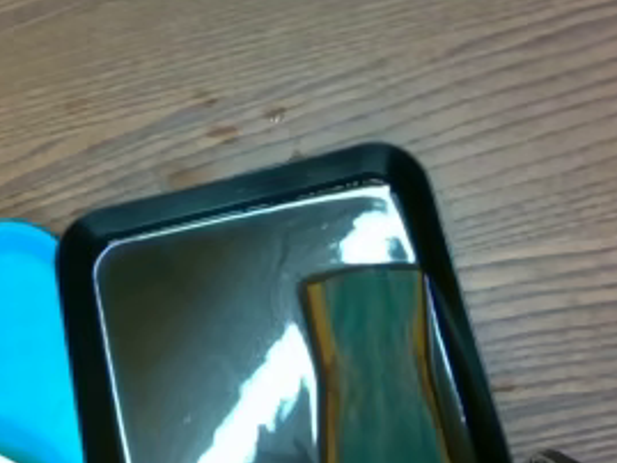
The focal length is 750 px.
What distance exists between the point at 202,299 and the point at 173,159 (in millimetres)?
84

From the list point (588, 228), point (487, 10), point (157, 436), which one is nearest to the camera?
point (157, 436)

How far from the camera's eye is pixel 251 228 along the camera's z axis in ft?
1.314

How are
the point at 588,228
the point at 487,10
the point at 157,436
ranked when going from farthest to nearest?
the point at 487,10 > the point at 588,228 > the point at 157,436

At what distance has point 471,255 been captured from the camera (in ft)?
1.314

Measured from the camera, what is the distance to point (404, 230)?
1.306 ft

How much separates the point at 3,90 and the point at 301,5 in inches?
7.42

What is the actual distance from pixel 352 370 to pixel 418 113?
148mm

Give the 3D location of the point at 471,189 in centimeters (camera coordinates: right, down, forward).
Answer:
(8.1, -2.2, 41.0)

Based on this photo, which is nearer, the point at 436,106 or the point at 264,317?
the point at 264,317

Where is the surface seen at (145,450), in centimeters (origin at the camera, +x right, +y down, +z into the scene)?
(-8.4, 11.3, 37.5)

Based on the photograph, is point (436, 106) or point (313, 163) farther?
point (436, 106)

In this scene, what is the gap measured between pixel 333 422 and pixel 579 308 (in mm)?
132

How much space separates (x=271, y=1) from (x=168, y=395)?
23.5cm

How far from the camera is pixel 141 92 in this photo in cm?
43.1

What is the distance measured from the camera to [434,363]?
379 mm

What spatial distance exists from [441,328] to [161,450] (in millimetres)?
152

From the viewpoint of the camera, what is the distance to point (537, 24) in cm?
43.1

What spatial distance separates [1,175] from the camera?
421mm

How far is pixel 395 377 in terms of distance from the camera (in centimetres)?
35.6

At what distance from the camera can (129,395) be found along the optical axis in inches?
15.06

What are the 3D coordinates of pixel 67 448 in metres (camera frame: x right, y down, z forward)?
(-0.126, 0.115, 0.378)

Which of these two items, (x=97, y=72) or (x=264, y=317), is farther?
(x=97, y=72)
